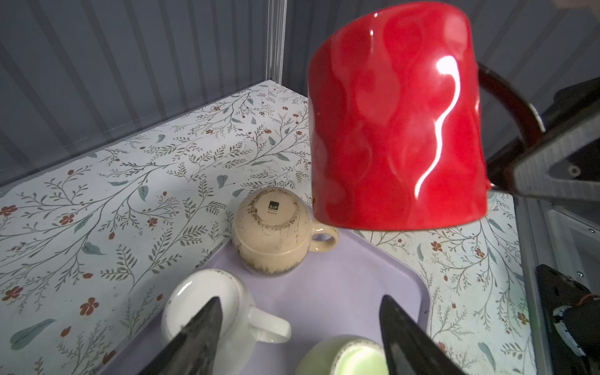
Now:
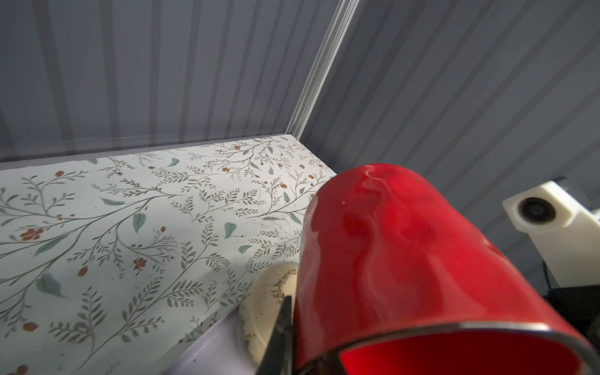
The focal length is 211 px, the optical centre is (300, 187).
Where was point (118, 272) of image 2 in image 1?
[138, 231]
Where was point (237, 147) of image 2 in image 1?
[217, 108]
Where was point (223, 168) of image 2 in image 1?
[207, 131]
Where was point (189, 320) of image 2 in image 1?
[201, 251]
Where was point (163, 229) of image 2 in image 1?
[165, 193]
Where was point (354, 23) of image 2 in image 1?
out of view
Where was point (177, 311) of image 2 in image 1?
[190, 247]
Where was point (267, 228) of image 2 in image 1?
[257, 171]
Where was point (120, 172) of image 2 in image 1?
[118, 159]
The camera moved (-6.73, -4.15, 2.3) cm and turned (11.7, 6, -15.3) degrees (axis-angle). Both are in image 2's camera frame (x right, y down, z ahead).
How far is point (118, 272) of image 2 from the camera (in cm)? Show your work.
Match in image 1: (138, 231)
Lens distortion: small
With the camera's turn undone = (138, 231) rotated by (-11.7, -6, 15.3) degrees = (78, 229)
Shift in y = 229 - 272 = -43 px
Pixels from centre = 229 - 187 = 42 px
Depth = (focal length * move down - pixels from centre * move ahead) / shift = (211 * (-4.15) - 42 * 2.3) / (-43) = (-875.65 - 96.6) / (-43) = -972.25 / (-43) = 22.6 cm
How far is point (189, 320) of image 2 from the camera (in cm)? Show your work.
Match in image 1: (201, 251)
Lens distortion: small, but non-square pixels can throw off triangulation
Depth: about 23.1 cm
